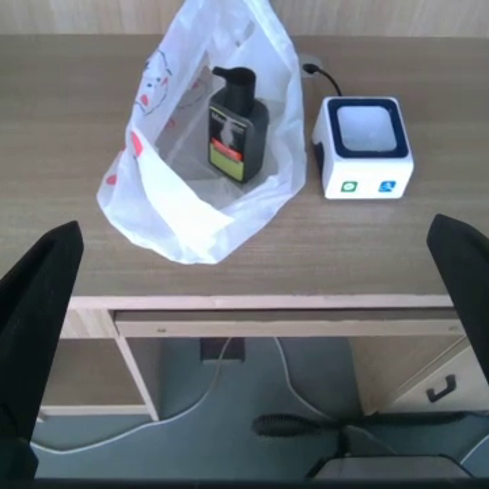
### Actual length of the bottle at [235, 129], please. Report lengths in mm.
128mm

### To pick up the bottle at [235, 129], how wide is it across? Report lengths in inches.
2.5in

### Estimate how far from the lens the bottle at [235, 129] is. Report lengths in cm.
45.7cm

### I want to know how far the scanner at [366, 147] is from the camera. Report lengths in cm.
47.9cm

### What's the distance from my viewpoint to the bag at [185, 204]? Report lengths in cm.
39.5cm

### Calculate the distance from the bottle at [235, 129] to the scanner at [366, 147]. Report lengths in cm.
14.3cm

